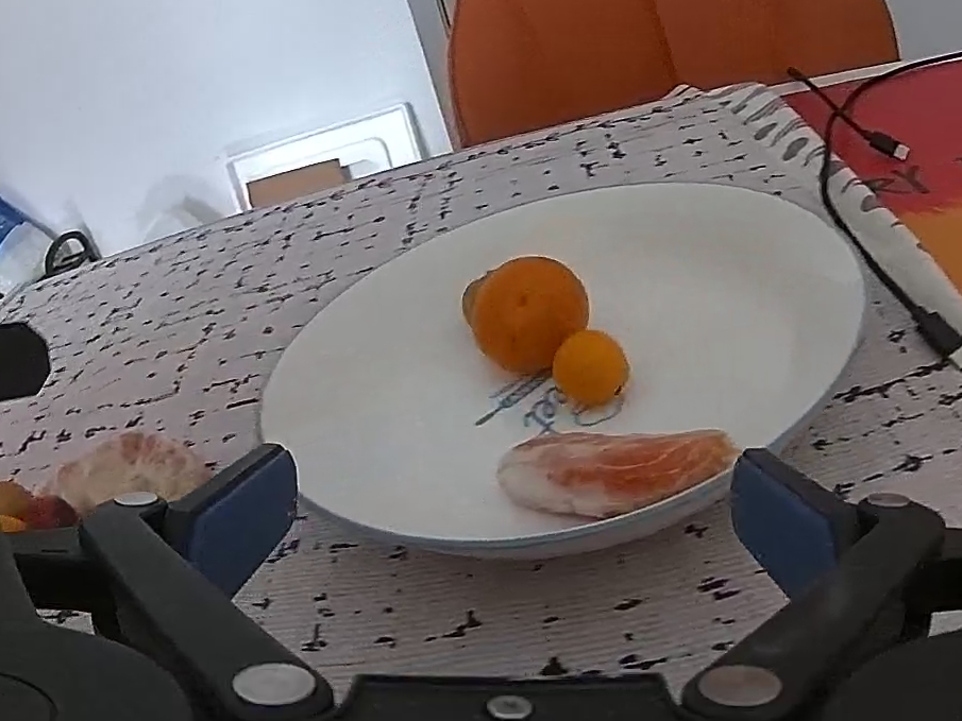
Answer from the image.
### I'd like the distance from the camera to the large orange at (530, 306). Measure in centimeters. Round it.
approx. 29 centimeters

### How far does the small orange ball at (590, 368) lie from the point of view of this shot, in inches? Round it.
approx. 10 inches

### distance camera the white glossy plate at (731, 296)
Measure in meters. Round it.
approx. 0.28 meters

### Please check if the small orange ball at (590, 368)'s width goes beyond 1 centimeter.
yes

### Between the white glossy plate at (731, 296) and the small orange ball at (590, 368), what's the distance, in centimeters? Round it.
approx. 6 centimeters

